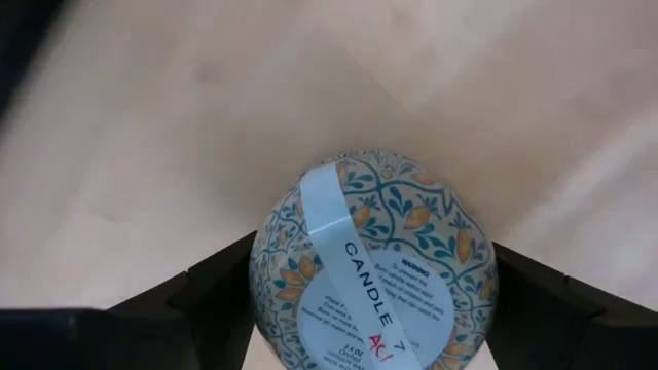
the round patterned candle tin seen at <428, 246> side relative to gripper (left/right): Right.
